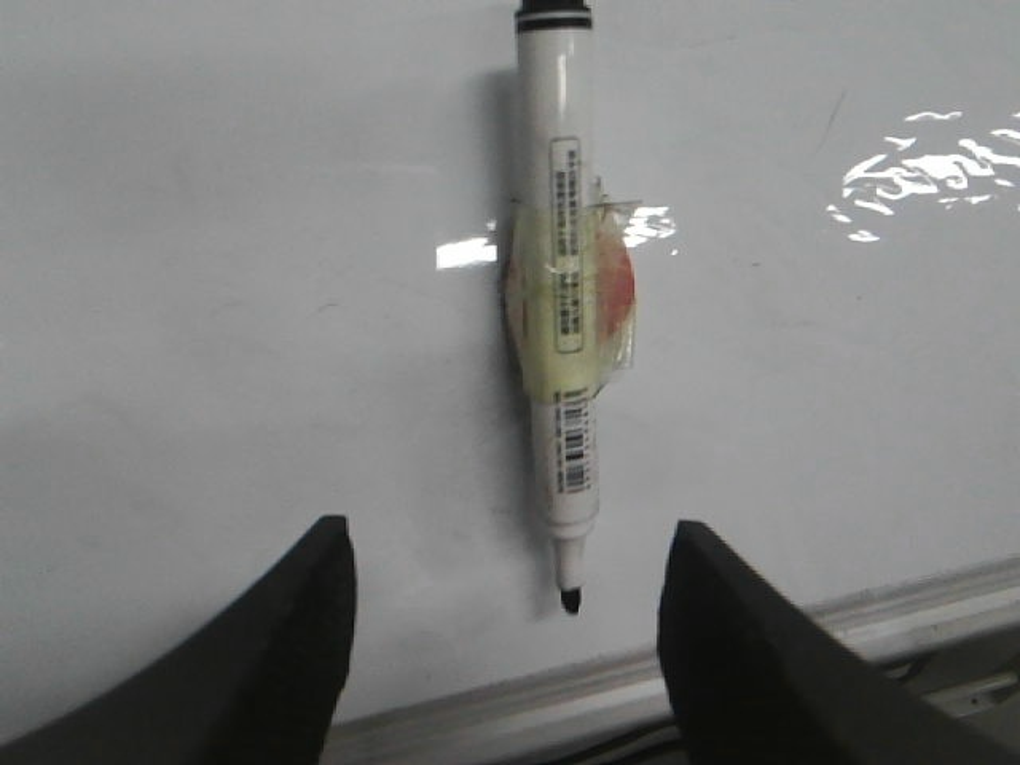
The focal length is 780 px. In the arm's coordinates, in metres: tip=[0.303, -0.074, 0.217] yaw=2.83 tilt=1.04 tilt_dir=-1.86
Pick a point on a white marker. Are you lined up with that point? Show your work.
White marker: at (553, 27)
Where the gripper would land if lowered vertically: (510, 754)
Gap right in the picture: about 0.007 m
Gap up in the picture: about 0.098 m
Picture right, in the arm's axes = (cos(yaw), sin(yaw)) = (cos(2.83), sin(2.83)) = (-0.952, 0.307)
Picture up, in the arm's axes = (-sin(yaw), cos(yaw)) = (-0.307, -0.952)
Move = gap right * picture right + gap up * picture up = 0.007 * (-0.952, 0.307) + 0.098 * (-0.307, -0.952) = (-0.037, -0.091) m
New position = tip + move = (0.303, -0.074) + (-0.037, -0.091) = (0.266, -0.165) m
Length of the move = sqrt((-0.037)^2 + (-0.091)^2) = 0.098 m
Lined up (within 0.02 m)? 0.098 >= 0.02, so no
